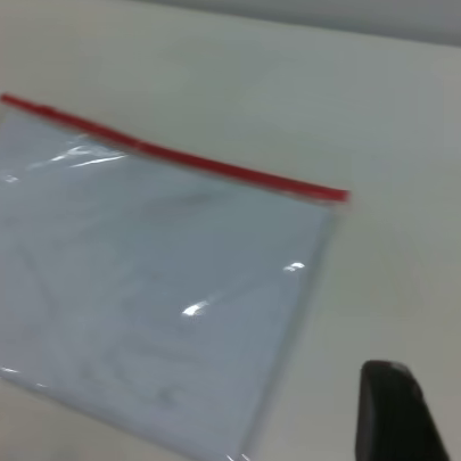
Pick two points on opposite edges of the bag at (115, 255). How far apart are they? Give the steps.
Physical span: about 23.2 cm
Endpoints: (61, 402), (156, 146)
Span in the image = sqrt((156 - 61)^2 + (402 - 146)^2) = 273 px
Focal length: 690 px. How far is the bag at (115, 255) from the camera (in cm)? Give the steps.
Distance from the camera = focal length * physical span / span in the image = 690 * 23.2 / 273 = 58.6 cm
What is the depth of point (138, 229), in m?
0.572
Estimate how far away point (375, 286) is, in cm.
51.8
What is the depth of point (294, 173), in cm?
58.1
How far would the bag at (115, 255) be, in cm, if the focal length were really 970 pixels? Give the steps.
Distance from the camera = focal length * physical span / span in the image = 970 * 23.2 / 273 = 82.4 cm
